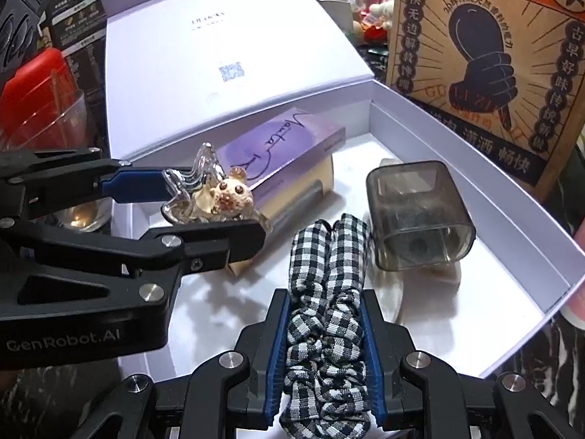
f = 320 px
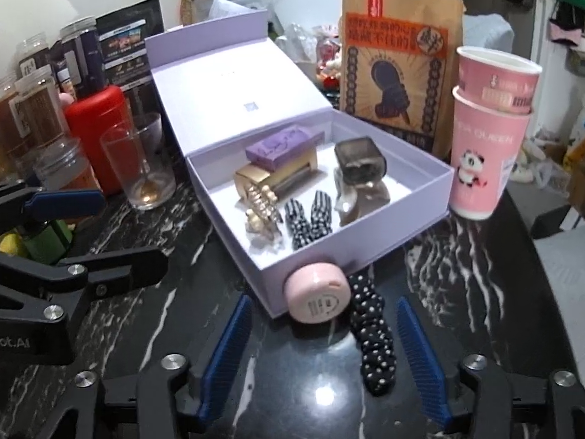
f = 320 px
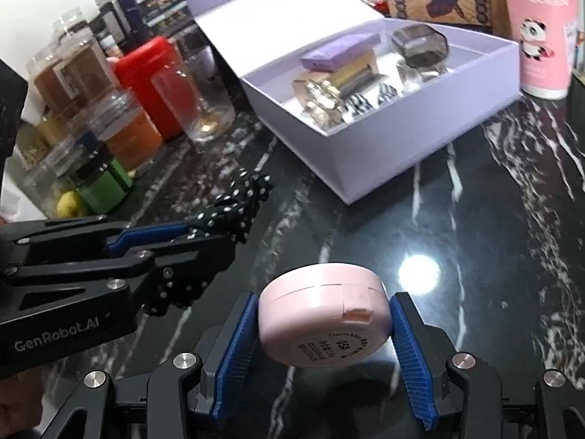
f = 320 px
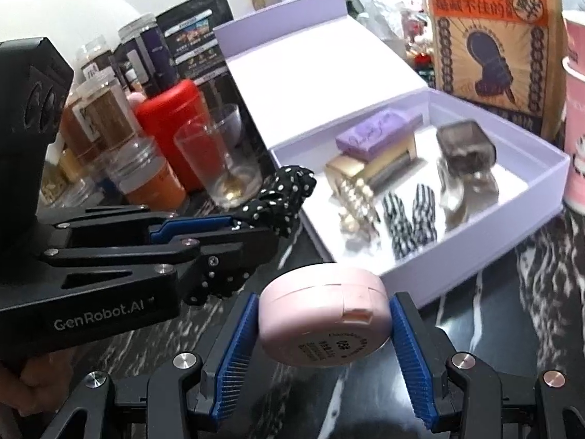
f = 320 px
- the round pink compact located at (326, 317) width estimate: 0.045 meters.
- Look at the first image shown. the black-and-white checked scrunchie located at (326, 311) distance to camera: 0.101 meters.
